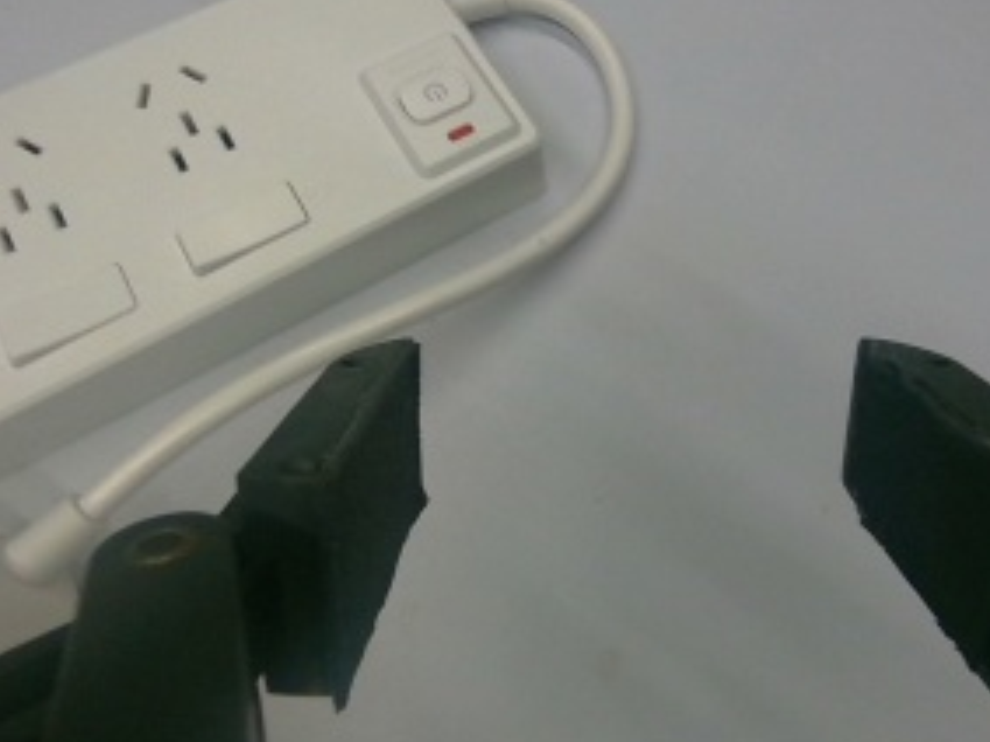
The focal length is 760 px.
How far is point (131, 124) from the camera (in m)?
0.20
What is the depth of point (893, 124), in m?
0.23
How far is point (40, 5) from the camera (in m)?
0.24
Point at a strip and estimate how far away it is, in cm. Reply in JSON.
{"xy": [124, 257], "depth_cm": 18.1}
